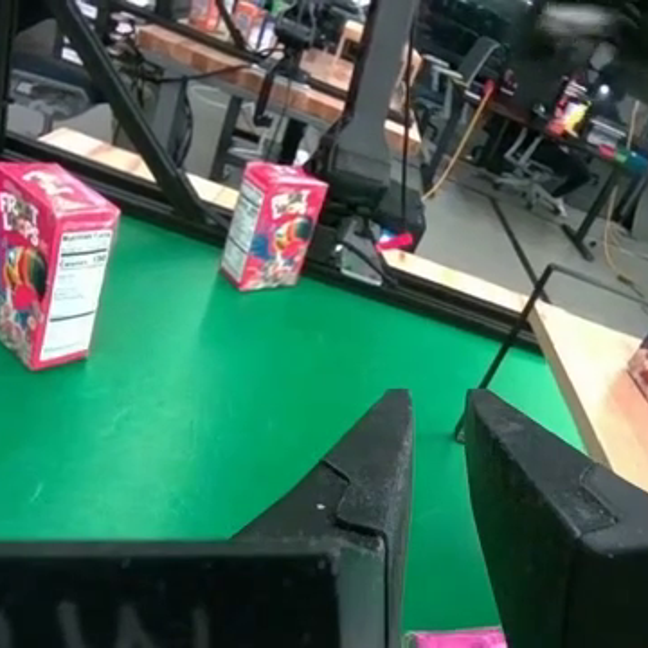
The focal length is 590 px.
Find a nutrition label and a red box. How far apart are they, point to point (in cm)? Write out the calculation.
Nutrition label: pixel (83, 251), depth ≈ 37.5 cm
Red box: pixel (51, 222), depth ≈ 35.3 cm
Difference in the image plane ≈ 1.7 cm
Depth difference = 37.5 − 35.3 = 2.2 cm
Straight-line distance = √(difference in the image plane² + depth difference²) = √(1.7² + 2.2²) = 2.8 cm
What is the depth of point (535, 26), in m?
0.280
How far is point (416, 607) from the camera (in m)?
0.359
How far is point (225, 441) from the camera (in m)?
0.414
